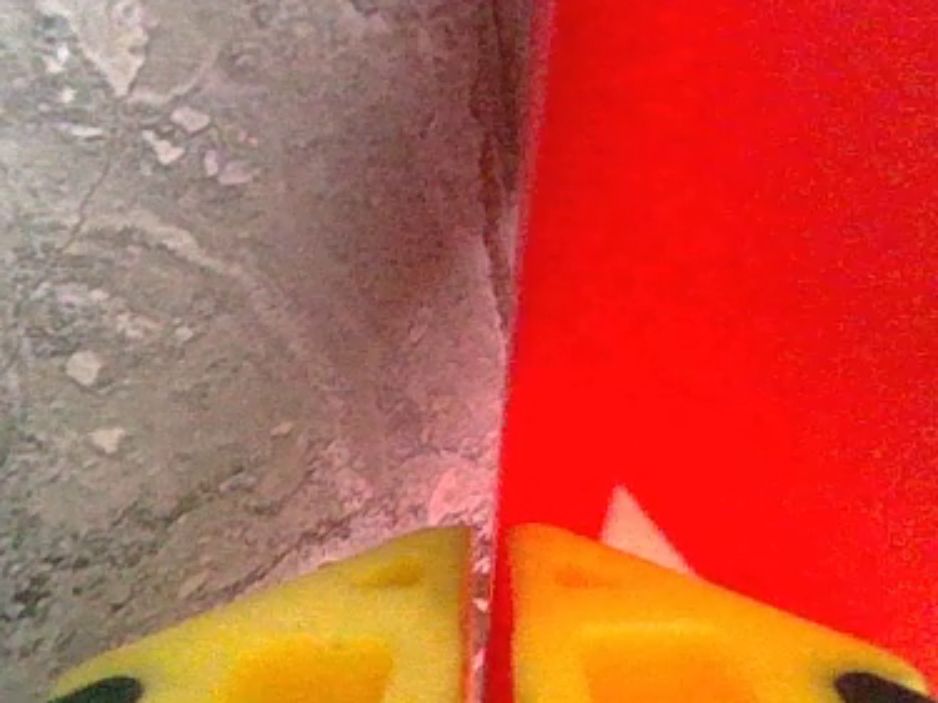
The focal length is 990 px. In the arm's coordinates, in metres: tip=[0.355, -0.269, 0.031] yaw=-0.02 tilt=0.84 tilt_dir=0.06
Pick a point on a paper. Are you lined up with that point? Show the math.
Paper: pixel (859, 158)
Where the gripper would land, going straight down: (376, 508)
Offset right in the picture ≈ 0.023 m
Offset up in the picture ≈ 0.041 m
Picture right, in the arm's axes = (cos(yaw), sin(yaw)) = (cos(-0.02), sin(-0.02)) = (1.000, -0.020)
Picture up, in the arm's axes = (-sin(yaw), cos(yaw)) = (0.020, 1.000)
Move = offset right × picture right + offset up × picture up = 0.023 × (1.000, -0.020) + 0.041 × (0.020, 1.000) = (0.024, 0.041) m
New position = tip + move = (0.355, -0.269) + (0.024, 0.041) = (0.379, -0.228) m
Length of the move = √(0.024² + 0.041²) = 0.048 m
Lined up (within 0.02 m)? 0.048 ≥ 0.02, so no
